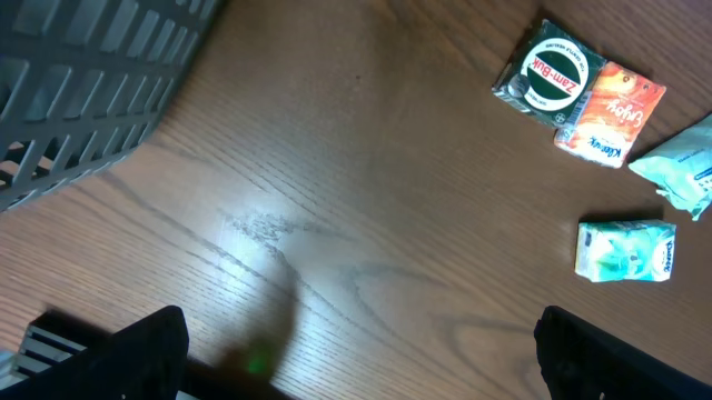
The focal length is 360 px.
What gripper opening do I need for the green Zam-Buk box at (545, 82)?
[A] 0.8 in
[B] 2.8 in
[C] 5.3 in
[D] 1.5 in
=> B
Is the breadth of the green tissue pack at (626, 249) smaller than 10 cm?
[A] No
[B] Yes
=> B
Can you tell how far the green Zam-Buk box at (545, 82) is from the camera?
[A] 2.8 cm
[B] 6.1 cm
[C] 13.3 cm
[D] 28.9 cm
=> D
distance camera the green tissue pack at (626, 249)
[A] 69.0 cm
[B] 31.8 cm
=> B
